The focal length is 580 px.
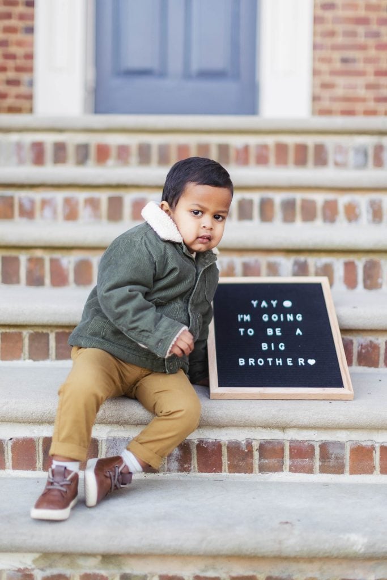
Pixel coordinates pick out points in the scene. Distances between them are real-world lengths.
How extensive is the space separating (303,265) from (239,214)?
1.27 ft

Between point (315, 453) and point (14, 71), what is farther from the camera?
point (14, 71)

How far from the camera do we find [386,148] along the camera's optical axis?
2.78 m

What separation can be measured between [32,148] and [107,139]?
0.36 m

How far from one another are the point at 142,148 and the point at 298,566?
1.99 meters

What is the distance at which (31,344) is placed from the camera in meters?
2.01

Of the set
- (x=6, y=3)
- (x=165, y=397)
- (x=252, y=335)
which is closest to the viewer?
(x=165, y=397)

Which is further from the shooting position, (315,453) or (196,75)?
(196,75)

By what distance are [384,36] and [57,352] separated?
10.1ft

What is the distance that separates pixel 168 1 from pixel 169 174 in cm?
266

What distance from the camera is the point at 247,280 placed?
212 centimetres

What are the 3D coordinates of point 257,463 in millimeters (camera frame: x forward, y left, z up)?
(1680, -185, -499)

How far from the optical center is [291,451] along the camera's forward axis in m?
1.68

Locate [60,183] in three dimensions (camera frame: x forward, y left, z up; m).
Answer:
(2.53, 0.58, 0.46)

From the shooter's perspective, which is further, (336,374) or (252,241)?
(252,241)

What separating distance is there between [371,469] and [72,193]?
1645 millimetres

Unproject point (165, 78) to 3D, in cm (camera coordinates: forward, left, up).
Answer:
(394, 19, 143)

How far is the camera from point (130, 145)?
110 inches

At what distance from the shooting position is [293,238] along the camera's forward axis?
230 cm

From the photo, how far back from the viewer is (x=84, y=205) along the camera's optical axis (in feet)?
8.32

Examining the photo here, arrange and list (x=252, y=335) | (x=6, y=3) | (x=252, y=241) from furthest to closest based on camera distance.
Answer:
(x=6, y=3)
(x=252, y=241)
(x=252, y=335)

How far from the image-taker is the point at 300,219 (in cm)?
254

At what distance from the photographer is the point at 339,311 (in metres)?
2.01
